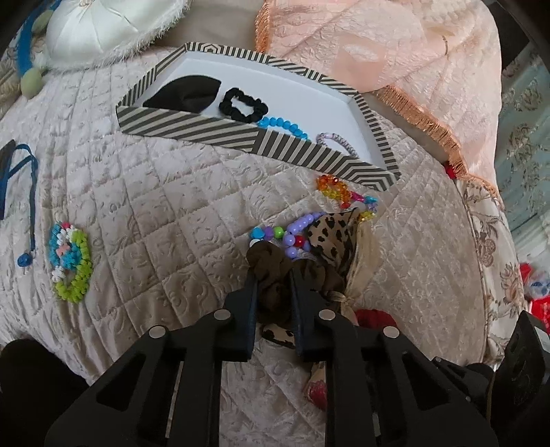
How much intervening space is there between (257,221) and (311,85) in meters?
0.31

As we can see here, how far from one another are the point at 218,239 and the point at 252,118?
0.15 metres

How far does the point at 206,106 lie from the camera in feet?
0.68

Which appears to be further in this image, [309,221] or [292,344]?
[309,221]

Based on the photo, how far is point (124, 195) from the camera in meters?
0.14

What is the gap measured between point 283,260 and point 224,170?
108 millimetres

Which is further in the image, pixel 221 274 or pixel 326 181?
pixel 326 181

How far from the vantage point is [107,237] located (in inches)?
4.81

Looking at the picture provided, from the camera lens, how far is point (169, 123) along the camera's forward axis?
16.4cm

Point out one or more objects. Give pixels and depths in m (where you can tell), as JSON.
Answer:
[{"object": "leopard-print bow", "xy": [332, 237], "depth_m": 0.163}, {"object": "blue bead bracelet", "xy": [285, 126]}, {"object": "black scrunchie", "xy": [244, 105], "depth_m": 0.238}, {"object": "striped box", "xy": [213, 132], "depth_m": 0.180}, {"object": "neon flower bracelet", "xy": [70, 263]}, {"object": "peach blanket", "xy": [395, 45]}]

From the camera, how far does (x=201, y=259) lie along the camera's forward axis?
0.14 m

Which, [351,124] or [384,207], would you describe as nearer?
[384,207]

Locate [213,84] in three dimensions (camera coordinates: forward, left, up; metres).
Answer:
(0.203, 0.069, 0.166)

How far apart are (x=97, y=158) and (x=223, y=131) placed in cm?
13.0

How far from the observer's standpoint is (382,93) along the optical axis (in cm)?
35.9

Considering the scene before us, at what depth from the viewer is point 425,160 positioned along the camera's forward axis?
0.40 metres

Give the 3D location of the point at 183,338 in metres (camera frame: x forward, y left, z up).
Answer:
(0.067, 0.033, -0.043)

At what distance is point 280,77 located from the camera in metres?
0.31
